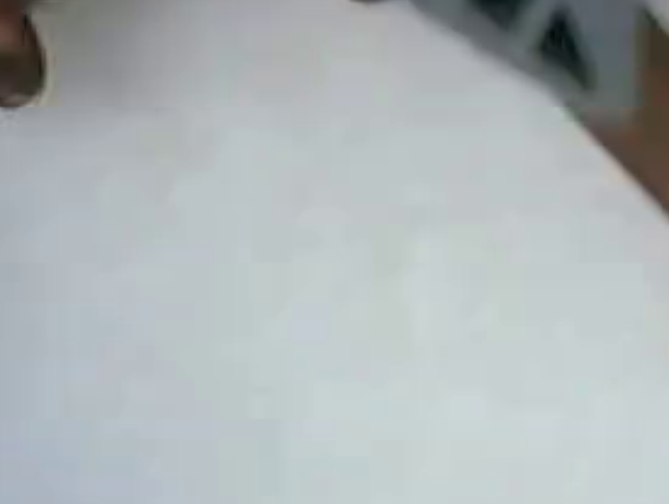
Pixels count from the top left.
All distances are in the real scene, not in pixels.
(1) Find the distance between point (164, 303) and point (27, 227). Round it.
Solution: 3 centimetres
(2) Find the distance between point (169, 317) and point (125, 164). Round it.
Solution: 3 centimetres
(3) Tell me the distance from the viewpoint to point (169, 317). Round it.
Solution: 21 centimetres
(4) Give me the depth of point (164, 303). Round it.
Solution: 21 centimetres
(5) What's the depth to point (125, 164)? Round it.
Solution: 22 centimetres
